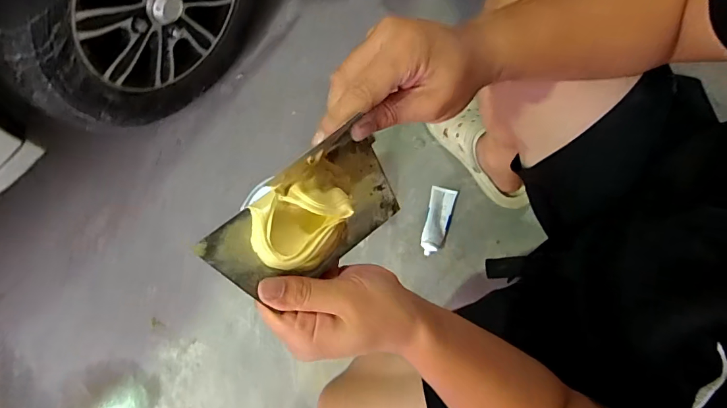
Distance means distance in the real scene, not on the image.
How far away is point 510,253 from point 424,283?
0.588 ft

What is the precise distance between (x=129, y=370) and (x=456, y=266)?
674 millimetres

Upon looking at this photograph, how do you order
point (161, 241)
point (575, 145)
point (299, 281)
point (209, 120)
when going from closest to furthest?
point (299, 281) < point (575, 145) < point (161, 241) < point (209, 120)

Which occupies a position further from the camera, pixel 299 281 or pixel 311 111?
pixel 311 111

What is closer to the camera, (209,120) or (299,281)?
(299,281)

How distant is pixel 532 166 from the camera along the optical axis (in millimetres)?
533

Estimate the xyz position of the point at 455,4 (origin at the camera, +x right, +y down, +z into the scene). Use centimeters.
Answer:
(21.5, -46.7, 98.3)

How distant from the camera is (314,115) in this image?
0.886m

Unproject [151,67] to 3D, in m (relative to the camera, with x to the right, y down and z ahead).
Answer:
(-0.385, -0.248, 0.764)

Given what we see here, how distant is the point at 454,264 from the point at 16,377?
34.34 inches

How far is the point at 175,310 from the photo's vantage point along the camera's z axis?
0.823m

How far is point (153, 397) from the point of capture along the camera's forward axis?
0.797m

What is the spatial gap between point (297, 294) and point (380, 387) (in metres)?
0.268

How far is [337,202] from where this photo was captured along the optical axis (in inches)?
11.47

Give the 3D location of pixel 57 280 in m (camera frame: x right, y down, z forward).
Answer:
(-0.588, 0.146, 0.809)

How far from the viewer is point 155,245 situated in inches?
32.39

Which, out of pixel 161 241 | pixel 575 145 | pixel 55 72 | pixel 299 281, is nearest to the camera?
pixel 299 281

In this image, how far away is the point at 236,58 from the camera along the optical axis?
896 millimetres

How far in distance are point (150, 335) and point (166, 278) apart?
11.5 centimetres

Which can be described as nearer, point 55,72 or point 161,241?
point 55,72

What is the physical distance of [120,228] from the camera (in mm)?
889

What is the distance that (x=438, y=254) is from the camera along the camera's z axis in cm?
83.8

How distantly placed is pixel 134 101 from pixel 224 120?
198mm
